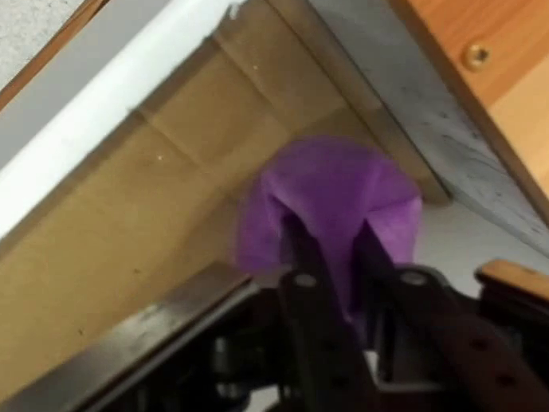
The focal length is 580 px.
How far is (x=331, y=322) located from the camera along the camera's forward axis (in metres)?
0.11

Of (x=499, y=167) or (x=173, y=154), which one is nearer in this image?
(x=499, y=167)

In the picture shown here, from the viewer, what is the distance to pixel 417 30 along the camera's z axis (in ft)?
0.50

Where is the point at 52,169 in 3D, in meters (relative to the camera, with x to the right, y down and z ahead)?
(-0.073, -0.012, 0.187)

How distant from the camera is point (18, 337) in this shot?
0.24 meters

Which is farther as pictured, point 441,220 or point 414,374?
point 441,220

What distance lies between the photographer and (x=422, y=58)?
165mm

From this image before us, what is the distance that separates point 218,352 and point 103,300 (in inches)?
6.06

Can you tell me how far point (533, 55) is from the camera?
155mm

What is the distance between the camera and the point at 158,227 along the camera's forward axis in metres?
0.24

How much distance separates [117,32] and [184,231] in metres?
0.10

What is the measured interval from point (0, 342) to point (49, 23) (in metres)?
0.56

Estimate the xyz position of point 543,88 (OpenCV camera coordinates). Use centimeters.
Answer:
(7.0, -3.1, 15.9)

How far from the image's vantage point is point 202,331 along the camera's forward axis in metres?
0.11

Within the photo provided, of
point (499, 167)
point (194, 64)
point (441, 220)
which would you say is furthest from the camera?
point (441, 220)

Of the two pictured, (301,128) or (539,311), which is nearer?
(539,311)

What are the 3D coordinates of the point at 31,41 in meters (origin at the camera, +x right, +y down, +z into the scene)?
(-0.301, -0.203, 0.698)

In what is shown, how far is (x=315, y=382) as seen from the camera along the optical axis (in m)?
0.09

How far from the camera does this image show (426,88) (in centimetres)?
18.2

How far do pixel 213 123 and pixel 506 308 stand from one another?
0.14 meters

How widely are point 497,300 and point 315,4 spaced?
127 mm

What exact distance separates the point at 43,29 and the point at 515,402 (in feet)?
2.40

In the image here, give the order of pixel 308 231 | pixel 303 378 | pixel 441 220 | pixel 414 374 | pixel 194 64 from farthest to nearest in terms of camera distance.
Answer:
pixel 441 220 → pixel 194 64 → pixel 308 231 → pixel 414 374 → pixel 303 378
